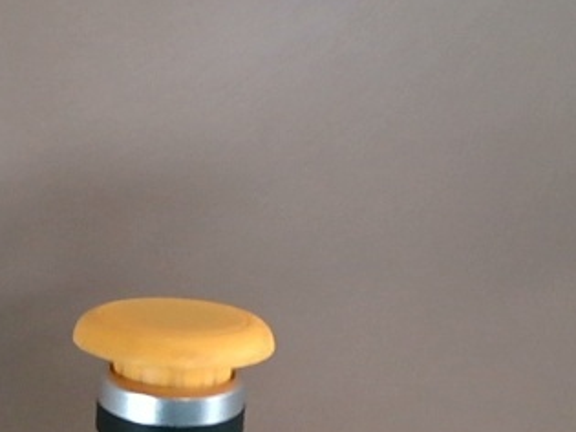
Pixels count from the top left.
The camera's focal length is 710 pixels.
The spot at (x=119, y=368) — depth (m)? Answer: about 0.139 metres
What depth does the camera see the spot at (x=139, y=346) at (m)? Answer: about 0.135 metres
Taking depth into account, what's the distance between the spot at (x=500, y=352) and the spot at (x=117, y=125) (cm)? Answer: about 23.3 centimetres
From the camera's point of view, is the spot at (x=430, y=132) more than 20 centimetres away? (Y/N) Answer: Y
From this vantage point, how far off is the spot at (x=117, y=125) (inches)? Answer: about 13.4 inches
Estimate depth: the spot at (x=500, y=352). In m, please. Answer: about 0.388 metres
